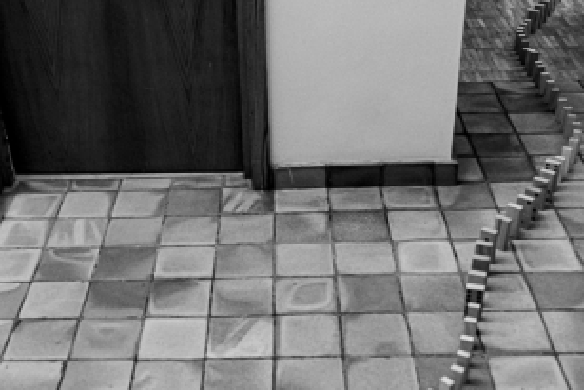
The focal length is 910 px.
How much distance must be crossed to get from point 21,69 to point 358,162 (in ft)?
4.19

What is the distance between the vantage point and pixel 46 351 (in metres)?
2.56

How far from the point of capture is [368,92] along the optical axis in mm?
3258

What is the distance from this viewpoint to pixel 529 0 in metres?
5.23

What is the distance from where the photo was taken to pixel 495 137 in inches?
147

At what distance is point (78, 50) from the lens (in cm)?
327

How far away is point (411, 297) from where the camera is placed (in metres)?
2.78

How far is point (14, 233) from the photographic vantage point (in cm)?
314

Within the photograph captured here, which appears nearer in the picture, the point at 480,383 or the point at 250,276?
the point at 480,383

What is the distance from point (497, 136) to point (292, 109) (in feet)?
3.14

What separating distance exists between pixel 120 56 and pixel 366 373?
4.96ft

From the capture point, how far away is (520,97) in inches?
161

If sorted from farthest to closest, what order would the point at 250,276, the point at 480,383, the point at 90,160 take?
the point at 90,160, the point at 250,276, the point at 480,383

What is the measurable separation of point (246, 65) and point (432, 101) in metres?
0.67

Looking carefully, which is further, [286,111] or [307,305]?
[286,111]

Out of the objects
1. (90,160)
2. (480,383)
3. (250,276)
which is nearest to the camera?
(480,383)

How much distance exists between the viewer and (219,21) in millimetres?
3228

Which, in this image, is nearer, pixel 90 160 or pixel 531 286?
pixel 531 286

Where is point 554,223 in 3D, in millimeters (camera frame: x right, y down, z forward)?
(880, 99, 3134)

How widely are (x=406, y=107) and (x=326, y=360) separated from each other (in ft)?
3.74

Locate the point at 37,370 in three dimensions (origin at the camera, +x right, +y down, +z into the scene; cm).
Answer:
(-71, 49, 249)

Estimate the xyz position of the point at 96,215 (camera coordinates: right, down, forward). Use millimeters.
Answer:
(-706, 75, 3243)

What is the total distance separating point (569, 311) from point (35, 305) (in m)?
1.60
